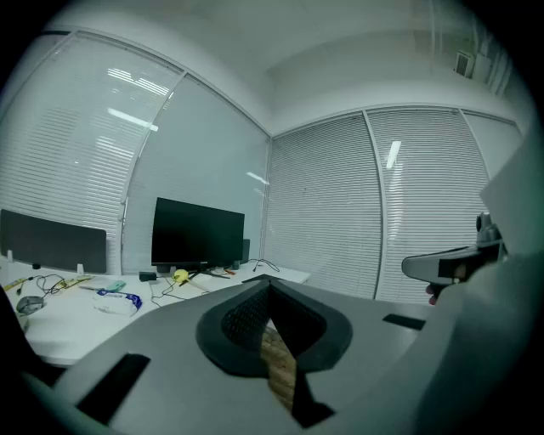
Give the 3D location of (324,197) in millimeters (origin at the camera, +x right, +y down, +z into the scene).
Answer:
(476, -184, 1076)

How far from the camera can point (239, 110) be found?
1076mm

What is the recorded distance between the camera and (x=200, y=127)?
2.550 ft

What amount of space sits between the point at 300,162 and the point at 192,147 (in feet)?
3.270

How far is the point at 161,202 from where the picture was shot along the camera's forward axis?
1.691ft

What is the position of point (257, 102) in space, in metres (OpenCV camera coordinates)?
(-0.159, -1.489, 1.306)

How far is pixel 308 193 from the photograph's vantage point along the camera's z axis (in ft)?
3.831

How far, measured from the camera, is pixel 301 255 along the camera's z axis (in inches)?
44.18

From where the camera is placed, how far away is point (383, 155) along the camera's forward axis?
0.800m

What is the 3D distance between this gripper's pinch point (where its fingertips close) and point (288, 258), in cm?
114.1

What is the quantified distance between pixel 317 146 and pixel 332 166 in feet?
0.945

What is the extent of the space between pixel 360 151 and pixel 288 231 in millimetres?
998

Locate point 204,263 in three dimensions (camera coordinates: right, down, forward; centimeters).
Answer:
(-42.7, 29.6, 75.3)

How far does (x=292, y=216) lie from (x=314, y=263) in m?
0.485

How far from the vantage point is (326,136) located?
3.633 ft

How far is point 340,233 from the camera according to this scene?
960mm

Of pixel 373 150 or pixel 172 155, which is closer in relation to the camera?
pixel 172 155

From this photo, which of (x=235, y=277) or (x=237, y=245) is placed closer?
(x=235, y=277)

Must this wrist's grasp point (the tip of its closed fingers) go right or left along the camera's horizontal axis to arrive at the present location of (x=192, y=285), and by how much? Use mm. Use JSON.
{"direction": "left", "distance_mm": 409}

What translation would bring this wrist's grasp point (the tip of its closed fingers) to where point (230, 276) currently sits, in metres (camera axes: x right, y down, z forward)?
(-0.259, 0.317, 0.643)

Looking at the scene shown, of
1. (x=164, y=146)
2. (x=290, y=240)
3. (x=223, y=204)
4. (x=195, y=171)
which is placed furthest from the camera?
(x=290, y=240)

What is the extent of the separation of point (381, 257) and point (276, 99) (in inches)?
94.21

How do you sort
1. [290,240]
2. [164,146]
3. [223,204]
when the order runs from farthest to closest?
[290,240], [223,204], [164,146]

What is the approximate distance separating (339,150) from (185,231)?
53.75 inches

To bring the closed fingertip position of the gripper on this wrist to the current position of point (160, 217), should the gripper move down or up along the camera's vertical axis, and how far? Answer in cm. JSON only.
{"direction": "up", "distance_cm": 6.0}

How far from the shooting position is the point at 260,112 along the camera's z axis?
1.349m

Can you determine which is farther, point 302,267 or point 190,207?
point 302,267
